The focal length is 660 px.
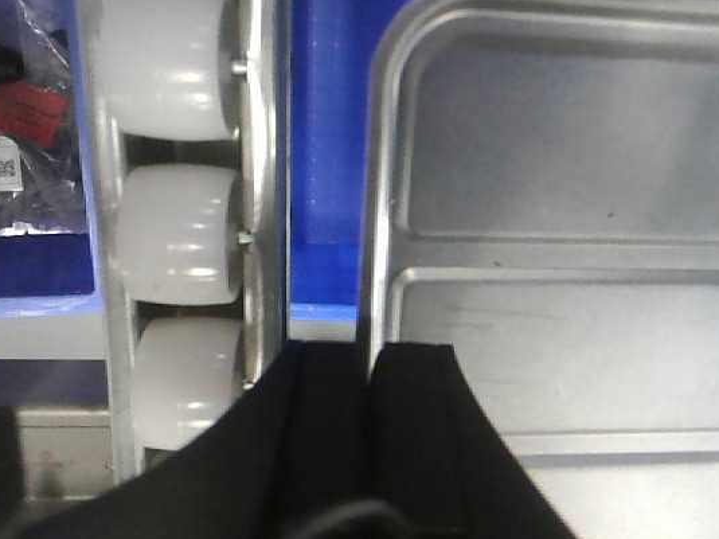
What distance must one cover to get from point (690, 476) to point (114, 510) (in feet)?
0.470

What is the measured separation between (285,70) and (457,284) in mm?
65

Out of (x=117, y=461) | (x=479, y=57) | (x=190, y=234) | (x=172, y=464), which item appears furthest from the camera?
(x=117, y=461)

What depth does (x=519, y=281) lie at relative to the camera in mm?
141

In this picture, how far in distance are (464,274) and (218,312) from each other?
63 millimetres

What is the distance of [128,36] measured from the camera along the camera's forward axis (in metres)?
0.133

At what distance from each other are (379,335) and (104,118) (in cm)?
7.6

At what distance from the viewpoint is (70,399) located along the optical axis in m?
0.203

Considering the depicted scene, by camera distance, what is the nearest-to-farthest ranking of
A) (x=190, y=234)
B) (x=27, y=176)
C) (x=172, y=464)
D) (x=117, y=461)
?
1. (x=172, y=464)
2. (x=190, y=234)
3. (x=117, y=461)
4. (x=27, y=176)

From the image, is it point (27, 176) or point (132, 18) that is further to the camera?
point (27, 176)

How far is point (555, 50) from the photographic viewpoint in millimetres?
124

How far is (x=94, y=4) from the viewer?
13.7 centimetres

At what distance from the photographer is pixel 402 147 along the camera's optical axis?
0.128 metres

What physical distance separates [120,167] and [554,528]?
119mm

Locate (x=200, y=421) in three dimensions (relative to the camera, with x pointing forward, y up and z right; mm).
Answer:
(158, -36, -37)

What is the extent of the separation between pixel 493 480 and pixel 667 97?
0.294 ft

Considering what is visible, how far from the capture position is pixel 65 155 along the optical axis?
619 millimetres

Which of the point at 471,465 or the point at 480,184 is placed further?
the point at 480,184

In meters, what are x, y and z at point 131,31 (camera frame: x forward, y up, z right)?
(0.133, 0.048, -0.046)

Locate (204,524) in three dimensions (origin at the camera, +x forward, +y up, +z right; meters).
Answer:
(0.064, -0.024, -0.015)

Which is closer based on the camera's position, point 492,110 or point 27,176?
point 492,110

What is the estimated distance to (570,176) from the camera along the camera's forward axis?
0.134m

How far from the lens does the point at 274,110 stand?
0.483 ft
